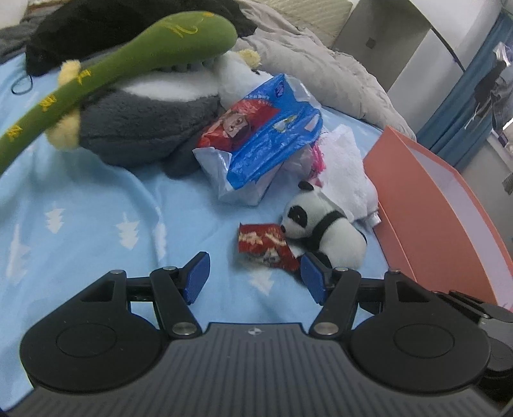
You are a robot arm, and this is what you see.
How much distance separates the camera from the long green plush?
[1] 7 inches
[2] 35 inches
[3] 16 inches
1
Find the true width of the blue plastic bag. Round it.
3 inches
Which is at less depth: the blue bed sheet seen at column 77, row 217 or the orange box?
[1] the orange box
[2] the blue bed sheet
2
